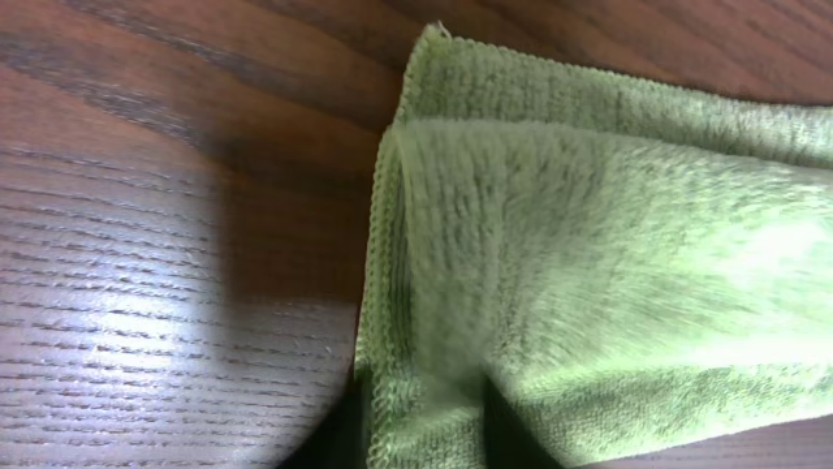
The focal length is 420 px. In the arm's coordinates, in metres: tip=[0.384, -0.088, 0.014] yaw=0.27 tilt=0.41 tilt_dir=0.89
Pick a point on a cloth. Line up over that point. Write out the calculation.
Cloth: pixel (600, 249)
Spot straight below the gripper: (406, 369)
Error right in the picture: about 0.056 m
Error up in the picture: about 0.026 m
Picture right, in the arm's axes = (cos(yaw), sin(yaw)) = (cos(0.27), sin(0.27)) = (0.964, 0.267)
Picture up, in the arm's axes = (-sin(yaw), cos(yaw)) = (-0.267, 0.964)
Move = error right * picture right + error up * picture up = 0.056 * (0.964, 0.267) + 0.026 * (-0.267, 0.964) = (0.047, 0.040) m
Target = tip + move = (0.384, -0.088) + (0.047, 0.040) = (0.431, -0.048) m
Length of the move = sqrt(0.047^2 + 0.040^2) = 0.062 m
Lined up before the move (within 0.02 m)? 0.062 >= 0.02, so no
